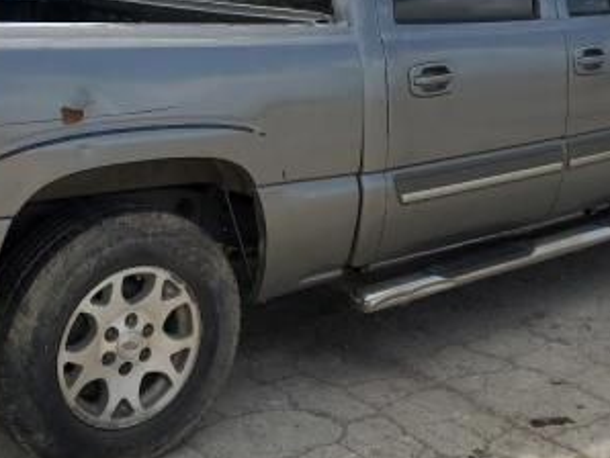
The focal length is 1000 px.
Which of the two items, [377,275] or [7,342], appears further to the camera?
[377,275]

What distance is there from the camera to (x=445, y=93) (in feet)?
11.6

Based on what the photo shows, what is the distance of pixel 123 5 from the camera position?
13.5 feet

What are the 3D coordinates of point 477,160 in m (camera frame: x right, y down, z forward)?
(0.64, -0.26, 3.74)

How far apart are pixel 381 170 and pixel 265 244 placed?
496 millimetres

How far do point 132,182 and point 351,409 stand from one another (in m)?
1.19

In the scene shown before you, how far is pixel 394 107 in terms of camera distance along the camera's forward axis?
3371 millimetres

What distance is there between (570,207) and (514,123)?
0.67 m

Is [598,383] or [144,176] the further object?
[598,383]

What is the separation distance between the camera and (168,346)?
10.1 feet

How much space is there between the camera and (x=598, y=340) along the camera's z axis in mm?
4261

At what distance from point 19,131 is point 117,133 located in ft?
0.95

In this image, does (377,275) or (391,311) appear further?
(391,311)

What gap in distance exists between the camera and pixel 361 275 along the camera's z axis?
12.0 feet

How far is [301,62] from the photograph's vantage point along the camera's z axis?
3.13m

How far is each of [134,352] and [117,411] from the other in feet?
0.63

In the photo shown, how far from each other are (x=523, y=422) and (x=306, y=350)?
0.92m

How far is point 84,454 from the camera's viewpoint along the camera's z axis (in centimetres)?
295

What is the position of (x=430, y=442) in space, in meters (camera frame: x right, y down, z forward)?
(0.41, 0.70, 3.37)

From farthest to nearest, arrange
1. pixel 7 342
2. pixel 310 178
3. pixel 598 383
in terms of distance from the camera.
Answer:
pixel 598 383, pixel 310 178, pixel 7 342

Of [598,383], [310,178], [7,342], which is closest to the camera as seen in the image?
[7,342]

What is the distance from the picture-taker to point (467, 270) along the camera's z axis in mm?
3804

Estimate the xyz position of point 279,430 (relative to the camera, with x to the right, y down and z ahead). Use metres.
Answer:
(-0.09, 0.67, 3.41)
